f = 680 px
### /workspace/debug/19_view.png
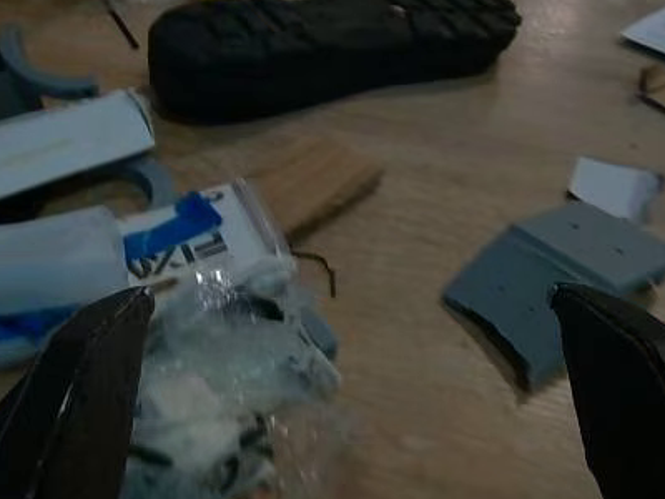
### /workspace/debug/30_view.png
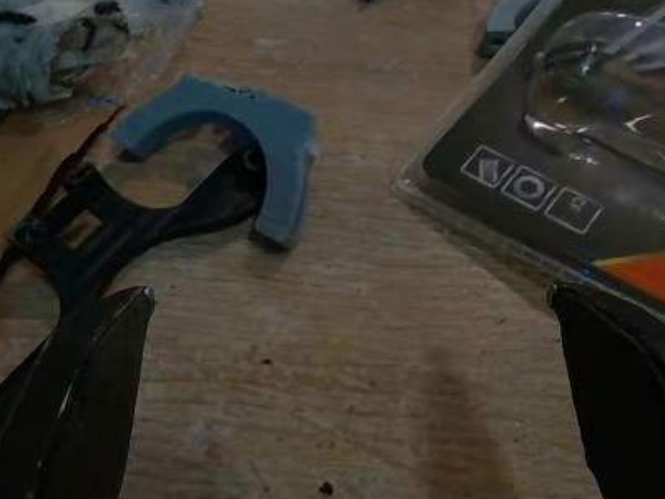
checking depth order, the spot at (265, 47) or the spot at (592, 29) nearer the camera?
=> It looks like the spot at (592, 29) is nearer.
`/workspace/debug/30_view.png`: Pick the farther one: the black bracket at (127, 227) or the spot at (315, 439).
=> It's the black bracket at (127, 227).
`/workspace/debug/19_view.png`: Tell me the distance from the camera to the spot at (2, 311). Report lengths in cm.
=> About 20.7 centimetres from the camera.
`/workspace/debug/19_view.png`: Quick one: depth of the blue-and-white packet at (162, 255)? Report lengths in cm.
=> I'd say 22.6 centimetres.
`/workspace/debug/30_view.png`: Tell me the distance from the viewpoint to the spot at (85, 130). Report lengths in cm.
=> Close to 18.3 centimetres.
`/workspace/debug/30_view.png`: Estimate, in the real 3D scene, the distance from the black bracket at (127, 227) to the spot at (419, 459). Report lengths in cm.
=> They're about 8.6 centimetres apart.
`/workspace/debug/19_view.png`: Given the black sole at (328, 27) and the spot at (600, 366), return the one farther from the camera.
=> The black sole at (328, 27) is the more distant one.
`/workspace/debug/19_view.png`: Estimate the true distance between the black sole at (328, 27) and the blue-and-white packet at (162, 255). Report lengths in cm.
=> Straight line: 14.8 centimetres.
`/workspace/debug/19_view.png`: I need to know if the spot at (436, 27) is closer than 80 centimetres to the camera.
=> yes
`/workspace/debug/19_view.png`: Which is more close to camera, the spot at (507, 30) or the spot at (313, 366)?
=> The spot at (313, 366) sits closer.
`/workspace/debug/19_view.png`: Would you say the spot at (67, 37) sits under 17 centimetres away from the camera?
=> no
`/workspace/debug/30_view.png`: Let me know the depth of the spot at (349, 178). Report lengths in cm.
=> Approximately 17.1 centimetres.
